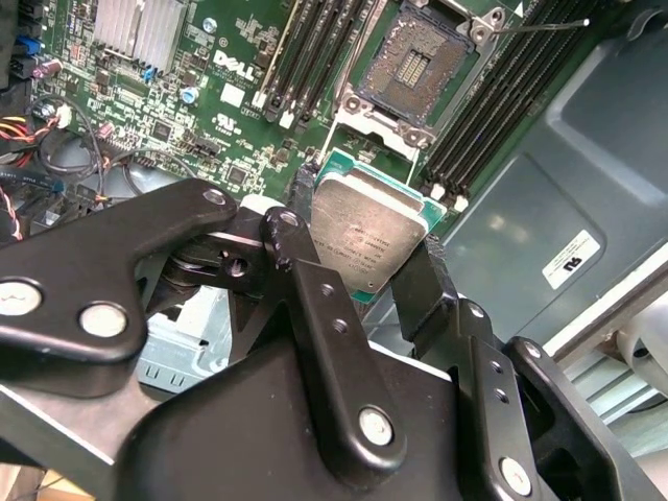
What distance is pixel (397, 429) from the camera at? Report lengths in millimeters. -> approximately 65 mm
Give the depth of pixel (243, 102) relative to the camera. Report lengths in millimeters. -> approximately 272 mm
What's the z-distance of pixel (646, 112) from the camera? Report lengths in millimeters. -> approximately 202 mm
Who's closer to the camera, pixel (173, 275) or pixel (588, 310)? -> pixel (173, 275)
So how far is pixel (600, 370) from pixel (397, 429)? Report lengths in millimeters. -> approximately 488 mm
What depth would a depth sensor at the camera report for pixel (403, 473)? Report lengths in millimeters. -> approximately 66 mm
